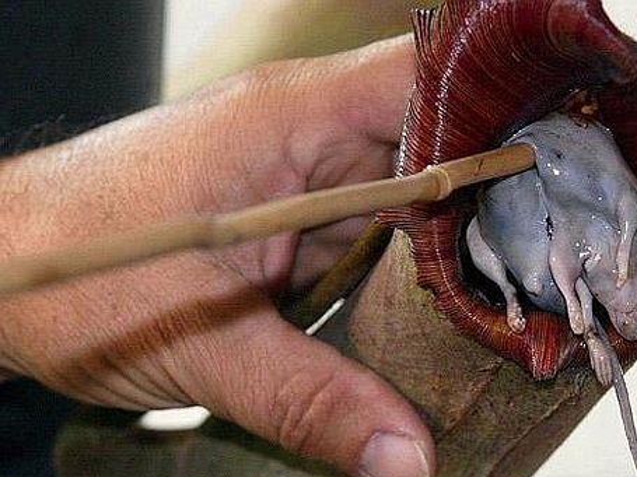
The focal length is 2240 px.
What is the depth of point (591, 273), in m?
0.562
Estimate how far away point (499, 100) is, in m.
0.551
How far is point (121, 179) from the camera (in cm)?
69.4
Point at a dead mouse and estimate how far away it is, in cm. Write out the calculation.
Pixel: (570, 234)
Opposite edges: (536, 122), (609, 382)
Size in the image = √((609 − 536)² + (382 − 122)²) = 270 px
Actual size ≈ 6.8 cm
Distance = focal length × actual size / size in the image = 2240 × 6.8 / 270 = 56.4 cm
